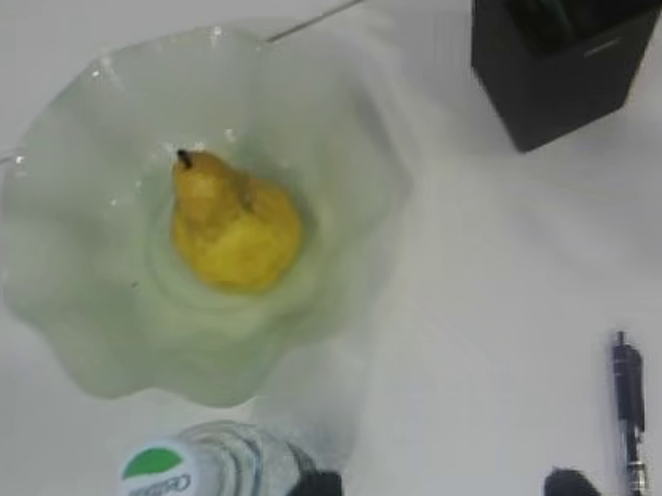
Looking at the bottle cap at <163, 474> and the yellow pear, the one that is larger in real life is the yellow pear.
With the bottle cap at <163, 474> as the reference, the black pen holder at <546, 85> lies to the right in the picture.
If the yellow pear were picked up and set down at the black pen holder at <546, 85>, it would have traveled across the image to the right.
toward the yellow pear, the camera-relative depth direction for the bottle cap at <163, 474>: farther
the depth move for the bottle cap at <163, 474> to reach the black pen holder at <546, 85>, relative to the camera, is farther
